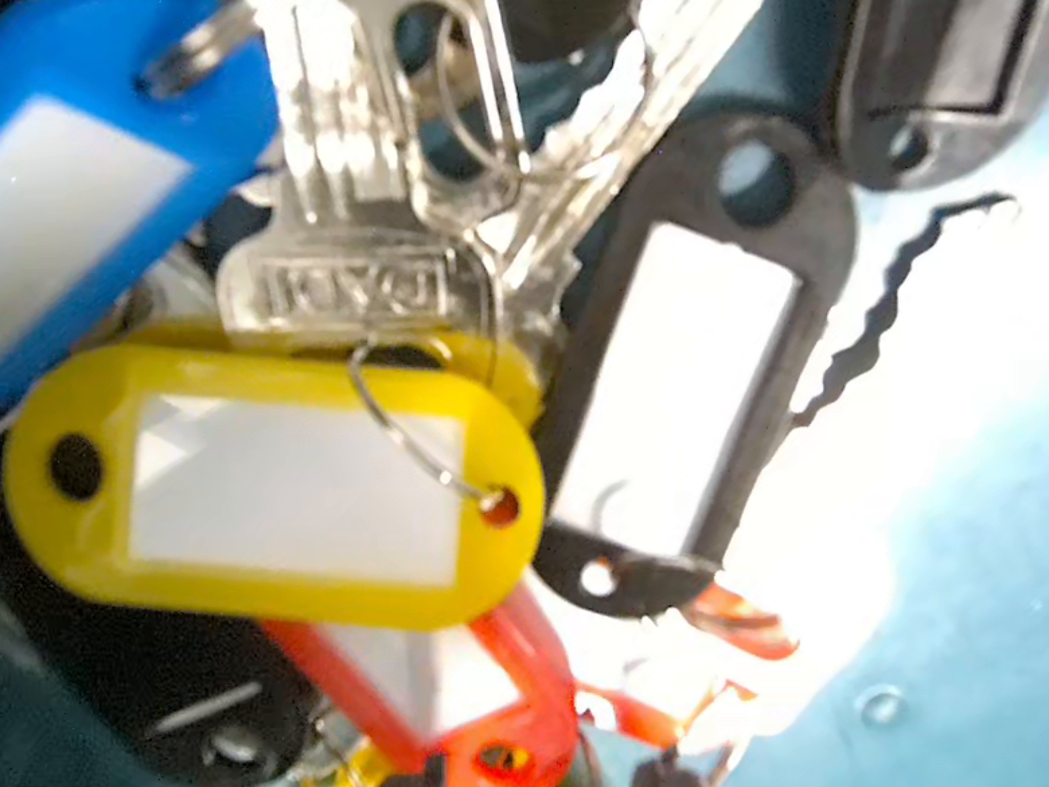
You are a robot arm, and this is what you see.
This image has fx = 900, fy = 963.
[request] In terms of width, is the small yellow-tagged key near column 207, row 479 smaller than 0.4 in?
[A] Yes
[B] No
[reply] [B]
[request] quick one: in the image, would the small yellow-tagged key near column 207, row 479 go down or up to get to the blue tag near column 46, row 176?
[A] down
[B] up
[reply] [B]
